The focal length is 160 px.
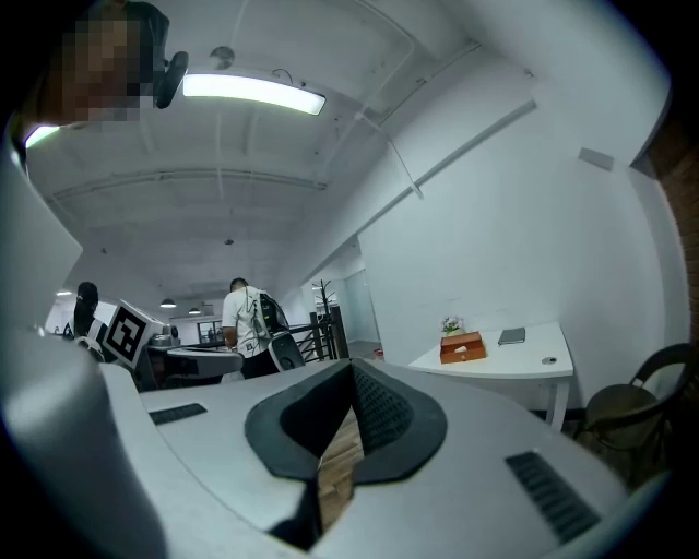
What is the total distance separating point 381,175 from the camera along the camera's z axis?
177.1cm

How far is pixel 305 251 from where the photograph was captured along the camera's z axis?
159.15 inches

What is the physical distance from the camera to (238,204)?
2.904 meters

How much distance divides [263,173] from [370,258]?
7.401 feet

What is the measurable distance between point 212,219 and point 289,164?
7.801 ft

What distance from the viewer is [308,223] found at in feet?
12.371

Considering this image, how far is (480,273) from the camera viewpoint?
1.063 meters

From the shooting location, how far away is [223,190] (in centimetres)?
240.1

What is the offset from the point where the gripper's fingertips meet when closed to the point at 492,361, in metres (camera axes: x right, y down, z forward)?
(0.681, 0.361, 0.490)

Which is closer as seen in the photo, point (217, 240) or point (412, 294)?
point (412, 294)

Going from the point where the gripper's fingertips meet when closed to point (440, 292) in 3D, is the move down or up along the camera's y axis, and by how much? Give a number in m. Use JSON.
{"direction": "down", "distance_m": 0.087}

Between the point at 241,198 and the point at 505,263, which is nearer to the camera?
the point at 505,263

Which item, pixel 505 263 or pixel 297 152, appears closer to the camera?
pixel 505 263

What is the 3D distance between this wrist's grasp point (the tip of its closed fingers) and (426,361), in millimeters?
1008

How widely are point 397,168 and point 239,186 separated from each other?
2.758m

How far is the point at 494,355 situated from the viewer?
643mm

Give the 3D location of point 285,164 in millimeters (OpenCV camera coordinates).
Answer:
(-1084, -1825, 2265)

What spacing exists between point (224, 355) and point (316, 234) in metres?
3.458

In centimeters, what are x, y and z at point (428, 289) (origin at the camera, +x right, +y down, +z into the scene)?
(71.5, 12.7, 145.3)

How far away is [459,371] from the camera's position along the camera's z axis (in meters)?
0.640

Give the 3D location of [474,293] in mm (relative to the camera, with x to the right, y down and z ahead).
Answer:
(949, 131, 1101)

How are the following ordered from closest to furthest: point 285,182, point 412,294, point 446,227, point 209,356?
point 209,356 < point 446,227 < point 412,294 < point 285,182

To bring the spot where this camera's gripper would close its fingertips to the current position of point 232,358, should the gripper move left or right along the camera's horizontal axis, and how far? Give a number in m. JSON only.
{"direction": "left", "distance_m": 0.152}

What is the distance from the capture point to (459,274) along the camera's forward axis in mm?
1203

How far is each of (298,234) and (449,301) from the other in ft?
13.750

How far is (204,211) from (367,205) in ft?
11.234

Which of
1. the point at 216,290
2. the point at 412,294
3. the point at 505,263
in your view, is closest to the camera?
the point at 505,263
